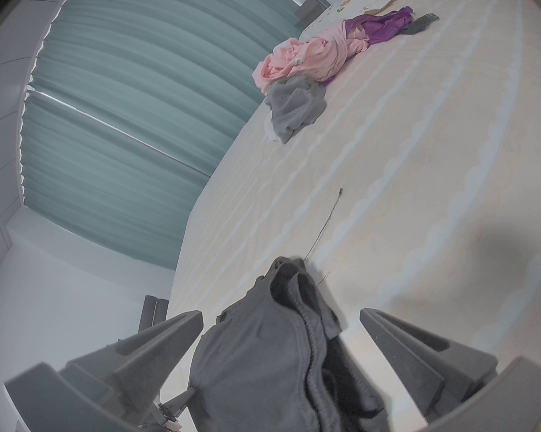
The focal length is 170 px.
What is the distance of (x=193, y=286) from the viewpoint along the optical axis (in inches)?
20.37

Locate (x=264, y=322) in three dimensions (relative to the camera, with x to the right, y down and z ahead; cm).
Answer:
(-0.8, 12.4, 18.1)

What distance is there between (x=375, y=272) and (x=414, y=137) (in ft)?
0.474

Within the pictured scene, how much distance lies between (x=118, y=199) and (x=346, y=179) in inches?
85.53

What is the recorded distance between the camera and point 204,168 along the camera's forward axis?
1.547 m

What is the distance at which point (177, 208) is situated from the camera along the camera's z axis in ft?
5.696

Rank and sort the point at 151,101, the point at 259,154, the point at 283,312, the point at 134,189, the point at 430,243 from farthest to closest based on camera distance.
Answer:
1. the point at 134,189
2. the point at 151,101
3. the point at 259,154
4. the point at 283,312
5. the point at 430,243

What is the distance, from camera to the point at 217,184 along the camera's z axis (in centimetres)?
87.4

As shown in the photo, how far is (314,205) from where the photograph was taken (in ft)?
0.729

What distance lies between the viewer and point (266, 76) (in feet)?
1.156

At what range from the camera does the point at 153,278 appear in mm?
2033

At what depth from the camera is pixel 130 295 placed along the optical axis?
1.780 meters

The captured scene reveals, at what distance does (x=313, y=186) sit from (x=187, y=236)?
3.302ft

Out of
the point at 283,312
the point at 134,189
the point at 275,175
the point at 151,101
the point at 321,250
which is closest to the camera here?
the point at 283,312

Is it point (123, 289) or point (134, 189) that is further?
point (123, 289)

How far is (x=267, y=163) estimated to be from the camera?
42.2 cm

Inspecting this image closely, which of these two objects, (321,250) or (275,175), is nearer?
(321,250)

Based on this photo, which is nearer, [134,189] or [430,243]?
[430,243]

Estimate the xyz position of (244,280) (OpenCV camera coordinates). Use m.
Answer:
(-0.046, 0.110, 0.284)

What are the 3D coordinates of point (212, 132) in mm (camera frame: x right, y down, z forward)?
(-500, -715, 1378)

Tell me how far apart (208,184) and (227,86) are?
81.1cm

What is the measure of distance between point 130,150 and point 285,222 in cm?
175.4

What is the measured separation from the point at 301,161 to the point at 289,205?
0.089 metres
